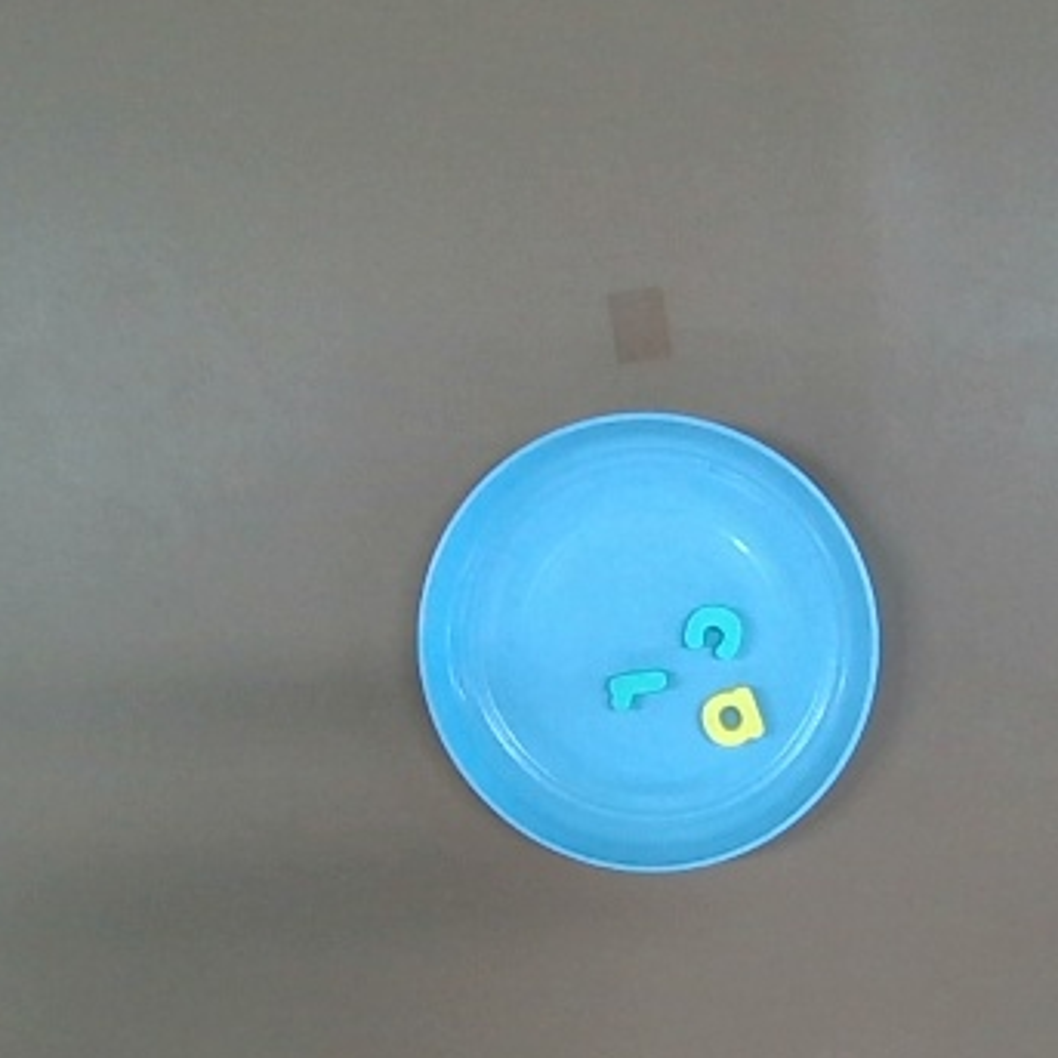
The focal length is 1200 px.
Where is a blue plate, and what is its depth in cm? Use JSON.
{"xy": [649, 618], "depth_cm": 52.5}
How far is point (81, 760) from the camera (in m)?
0.555
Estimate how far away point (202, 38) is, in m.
0.497
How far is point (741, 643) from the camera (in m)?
0.525
